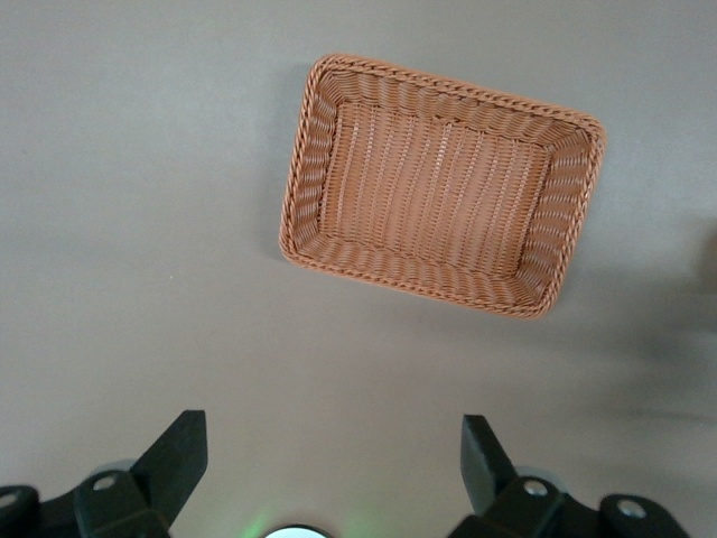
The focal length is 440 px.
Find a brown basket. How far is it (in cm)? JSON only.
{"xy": [437, 187], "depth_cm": 56.0}
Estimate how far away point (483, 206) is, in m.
0.563
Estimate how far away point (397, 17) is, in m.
0.519
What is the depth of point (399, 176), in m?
0.559
